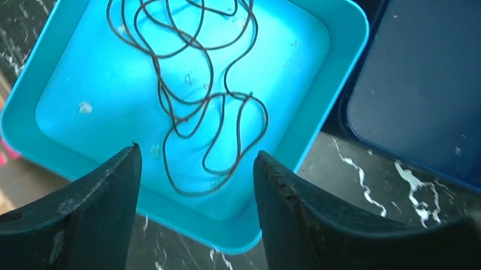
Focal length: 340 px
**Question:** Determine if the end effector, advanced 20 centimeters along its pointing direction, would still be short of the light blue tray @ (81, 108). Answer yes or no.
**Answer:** No.

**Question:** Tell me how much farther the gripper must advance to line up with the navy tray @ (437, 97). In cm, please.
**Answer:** It's 10.6 centimeters.

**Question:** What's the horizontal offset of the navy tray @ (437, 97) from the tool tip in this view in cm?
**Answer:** Estimate: 20.2 centimeters right.

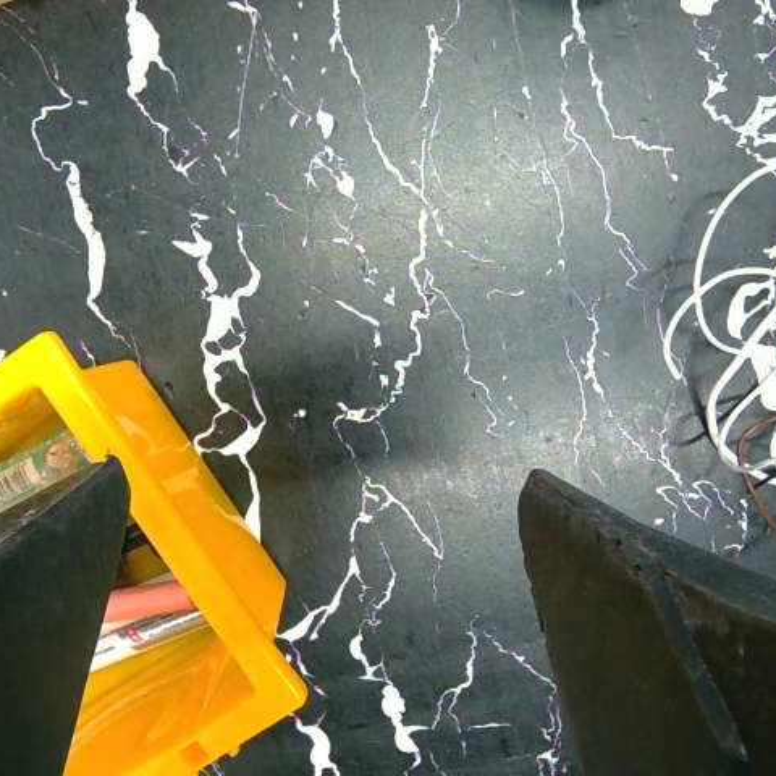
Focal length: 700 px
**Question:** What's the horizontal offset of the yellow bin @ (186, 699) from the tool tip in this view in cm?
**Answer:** Estimate: 4.0 centimeters left.

